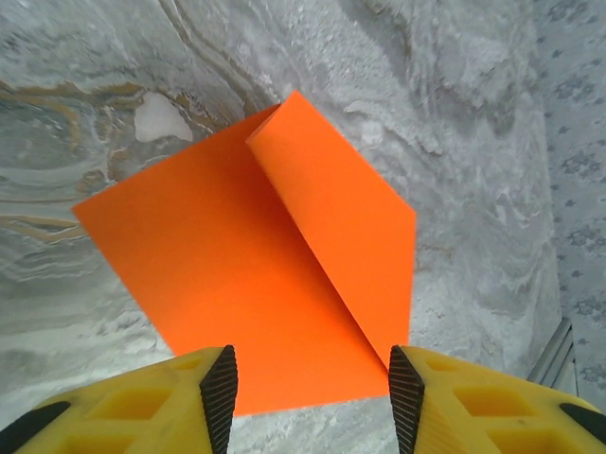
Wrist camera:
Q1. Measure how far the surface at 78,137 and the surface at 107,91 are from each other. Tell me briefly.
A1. That's roughly 1.9 cm.

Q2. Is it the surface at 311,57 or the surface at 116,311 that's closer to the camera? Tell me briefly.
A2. Pretty sure it's the surface at 116,311.

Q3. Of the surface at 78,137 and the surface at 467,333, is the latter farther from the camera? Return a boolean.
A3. True

